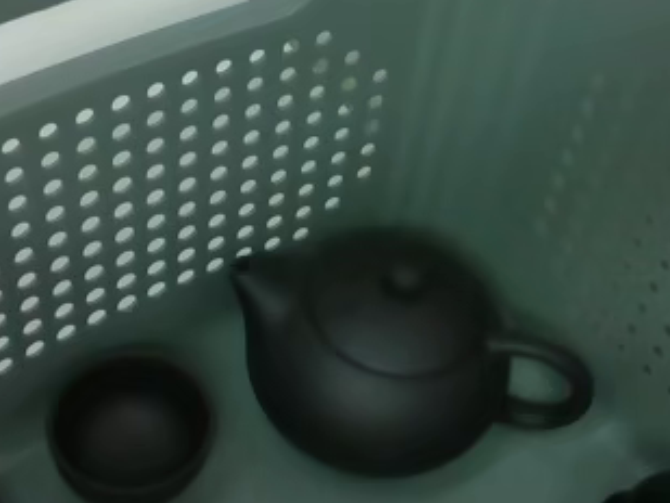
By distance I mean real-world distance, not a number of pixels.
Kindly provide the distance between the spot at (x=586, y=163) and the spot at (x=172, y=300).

12.9 cm.

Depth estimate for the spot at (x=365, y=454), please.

37.4 cm.

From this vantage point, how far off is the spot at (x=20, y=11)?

28.8 cm.

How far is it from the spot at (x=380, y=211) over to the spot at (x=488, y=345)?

6.4 cm.

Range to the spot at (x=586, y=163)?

37.2 cm.

